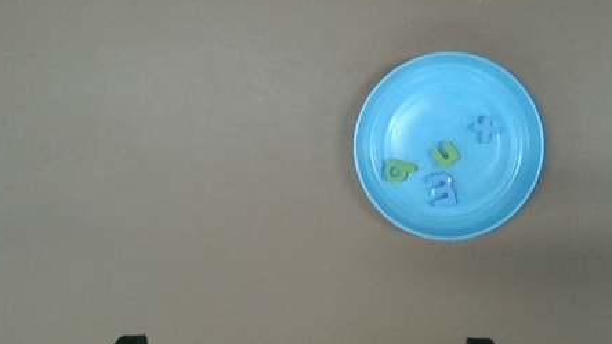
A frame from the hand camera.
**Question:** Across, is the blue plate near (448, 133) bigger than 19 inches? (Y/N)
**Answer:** N

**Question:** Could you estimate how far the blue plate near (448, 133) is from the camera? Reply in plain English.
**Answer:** The camera is separated from the blue plate near (448, 133) by 23.2 inches.

